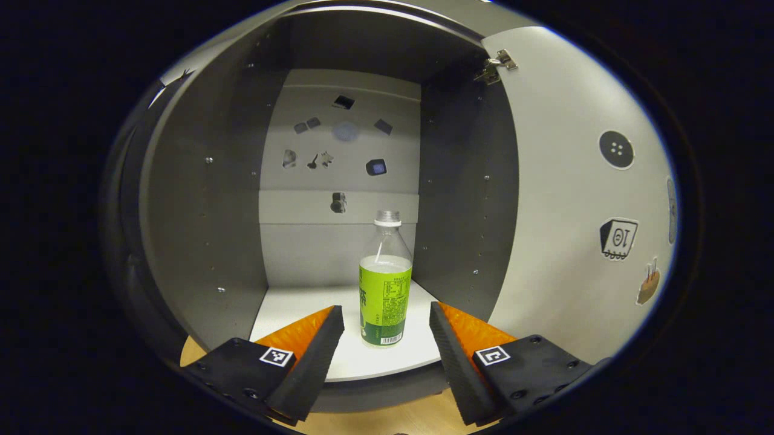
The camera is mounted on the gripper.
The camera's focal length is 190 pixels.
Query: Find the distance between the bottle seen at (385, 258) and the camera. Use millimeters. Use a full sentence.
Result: In this image, the depth of the bottle seen at (385, 258) is roughly 202 mm.
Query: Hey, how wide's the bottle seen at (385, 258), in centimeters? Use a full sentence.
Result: Measured across, the bottle seen at (385, 258) comes to 6 cm.
